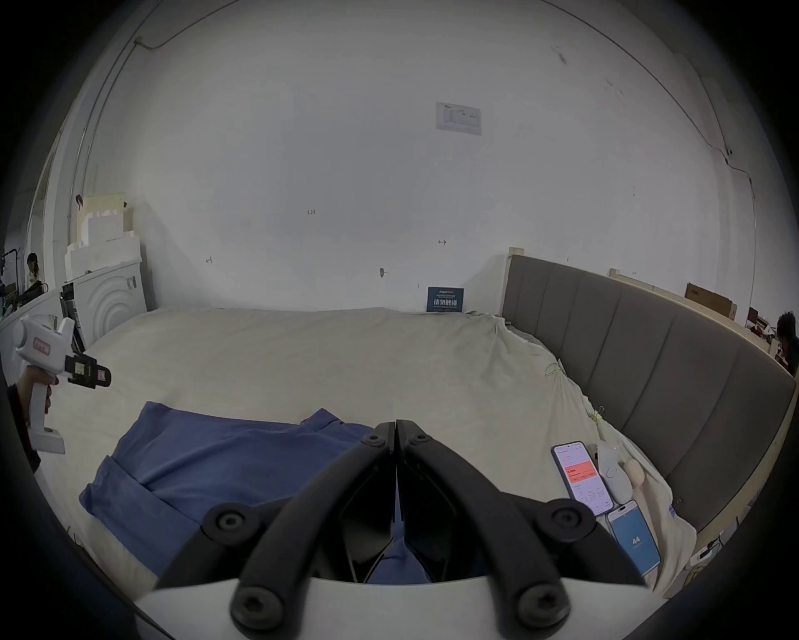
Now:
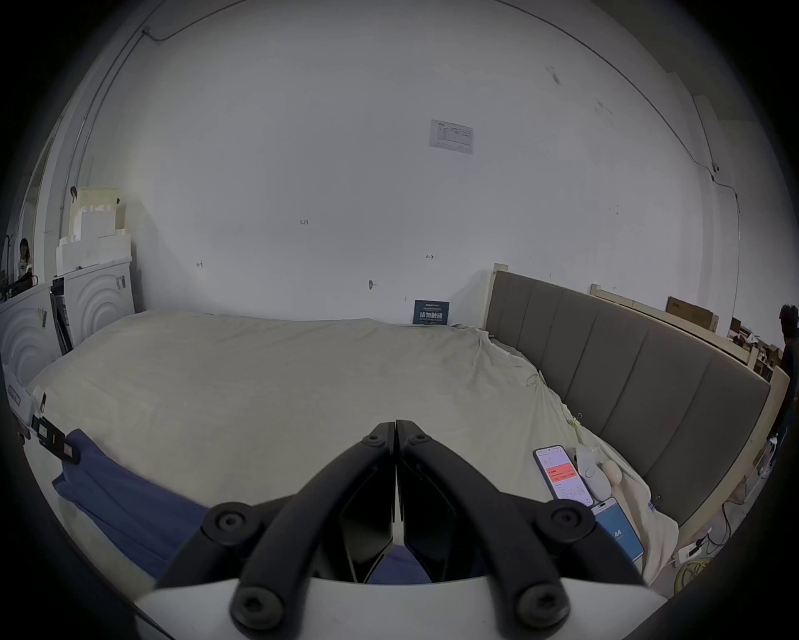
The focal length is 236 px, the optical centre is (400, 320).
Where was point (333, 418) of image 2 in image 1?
[338, 412]
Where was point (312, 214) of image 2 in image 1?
[319, 204]
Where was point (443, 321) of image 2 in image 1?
[458, 308]
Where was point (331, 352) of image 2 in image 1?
[340, 343]
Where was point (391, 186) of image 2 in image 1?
[399, 170]
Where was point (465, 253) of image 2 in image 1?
[478, 237]
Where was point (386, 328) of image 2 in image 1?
[398, 316]
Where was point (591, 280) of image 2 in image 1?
[610, 265]
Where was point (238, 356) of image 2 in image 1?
[246, 350]
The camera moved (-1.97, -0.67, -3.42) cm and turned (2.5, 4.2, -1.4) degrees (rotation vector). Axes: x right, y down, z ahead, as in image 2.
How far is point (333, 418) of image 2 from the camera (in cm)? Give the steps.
Same point in image 1: (338, 412)
Lens distortion: too large to triangulate
Estimated depth ≈ 46.5 cm
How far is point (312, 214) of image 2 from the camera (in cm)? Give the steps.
Same point in image 1: (319, 204)
Lens distortion: too large to triangulate
Estimated depth ≈ 98.3 cm
